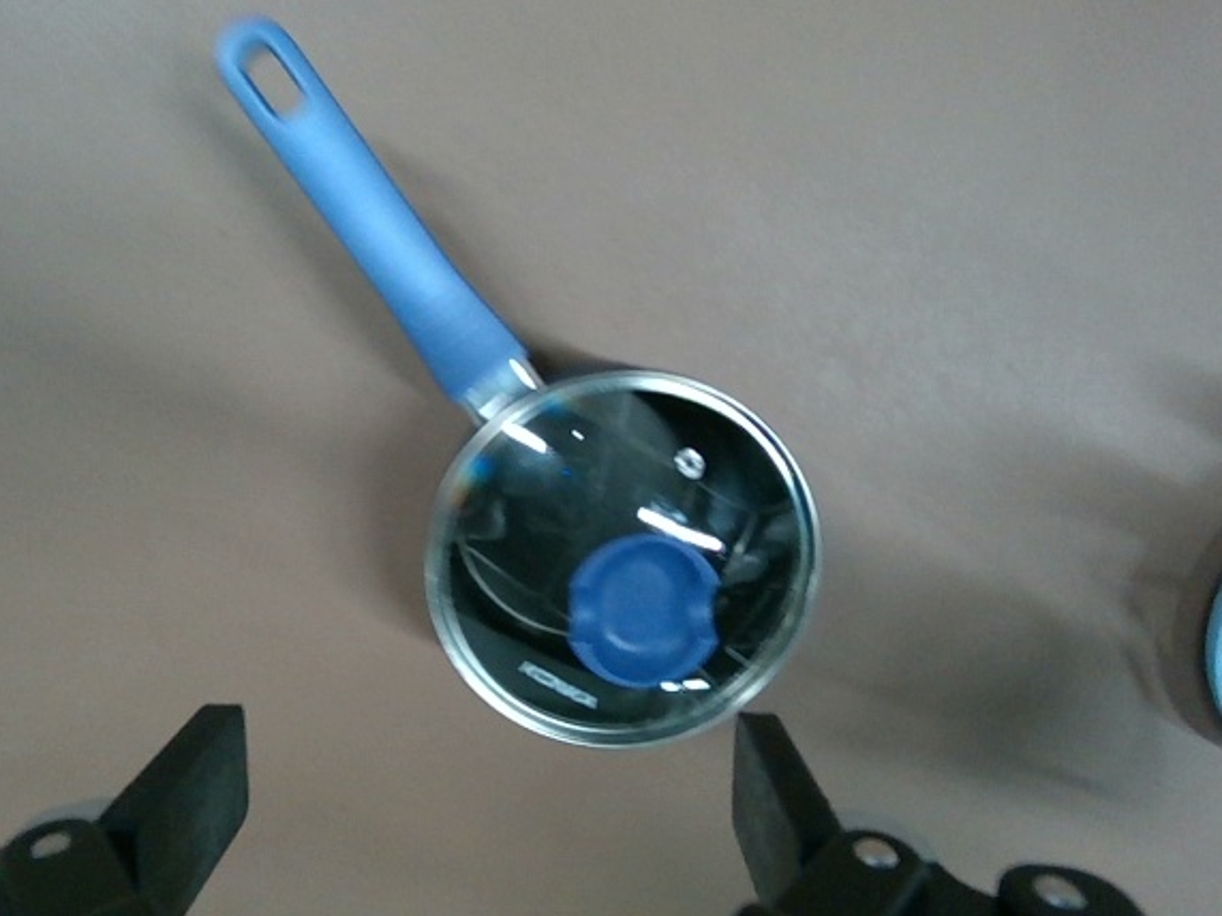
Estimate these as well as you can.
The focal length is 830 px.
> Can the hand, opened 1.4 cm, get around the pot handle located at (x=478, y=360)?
No.
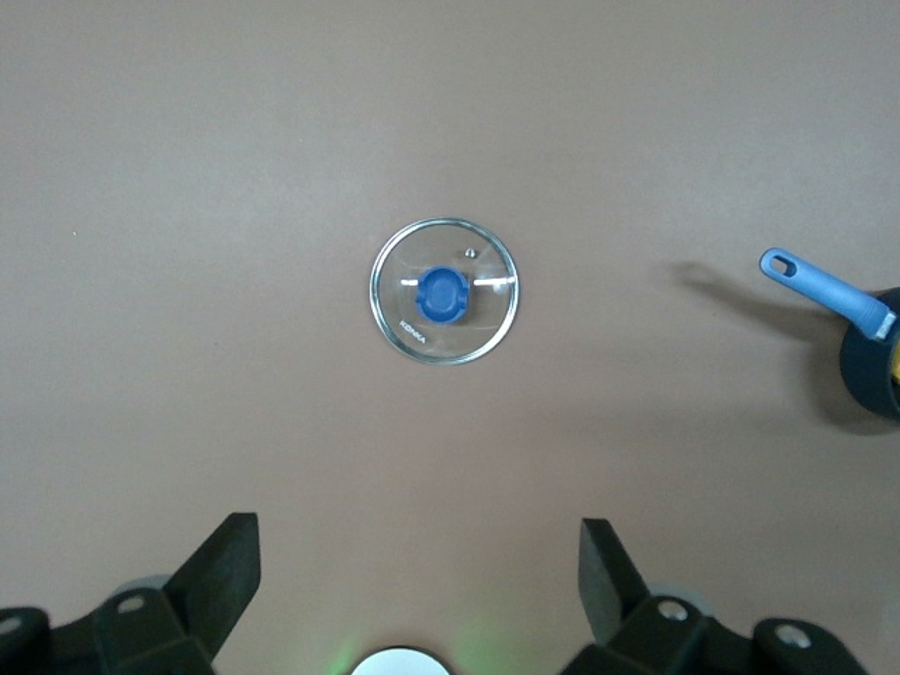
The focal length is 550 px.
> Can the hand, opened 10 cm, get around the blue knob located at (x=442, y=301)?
Yes.
